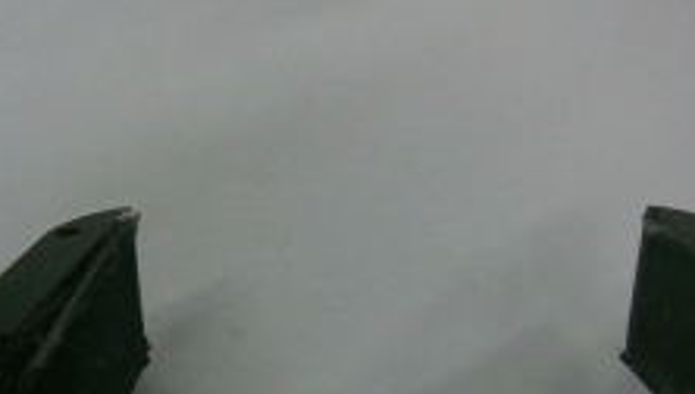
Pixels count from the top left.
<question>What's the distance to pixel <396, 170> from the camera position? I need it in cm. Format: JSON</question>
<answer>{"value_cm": 13.2}</answer>
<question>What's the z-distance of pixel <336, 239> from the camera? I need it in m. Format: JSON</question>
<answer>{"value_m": 0.123}</answer>
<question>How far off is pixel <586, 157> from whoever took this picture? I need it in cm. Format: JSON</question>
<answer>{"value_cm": 13.7}</answer>
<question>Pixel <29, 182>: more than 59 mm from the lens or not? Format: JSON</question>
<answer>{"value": true}</answer>
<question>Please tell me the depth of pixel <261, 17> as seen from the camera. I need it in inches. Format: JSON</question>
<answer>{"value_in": 5.9}</answer>
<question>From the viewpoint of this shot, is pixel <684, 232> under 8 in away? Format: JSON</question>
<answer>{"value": true}</answer>
